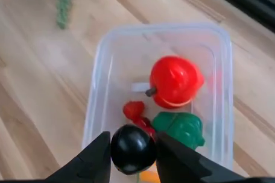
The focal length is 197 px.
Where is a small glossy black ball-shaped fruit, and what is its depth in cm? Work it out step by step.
Location: (132, 147)
Edges: (114, 134), (148, 167)
Apparent span = √((148 - 114)² + (167 - 134)²) = 47 px
Actual span ≈ 2.3 cm
Depth = focal length · actual span / apparent span = 197 · 2.3 / 47 = 9.6 cm
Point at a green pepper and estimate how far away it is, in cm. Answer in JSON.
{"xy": [179, 128], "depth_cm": 19.8}
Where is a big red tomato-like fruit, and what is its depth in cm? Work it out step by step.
Location: (176, 81)
Edges: (150, 82), (204, 82)
Apparent span = 204 - 150 = 54 px
Actual span ≈ 6.0 cm
Depth = focal length · actual span / apparent span = 197 · 6.0 / 54 = 21.9 cm
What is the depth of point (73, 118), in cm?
28.7
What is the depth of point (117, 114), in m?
0.271
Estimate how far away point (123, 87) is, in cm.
27.7
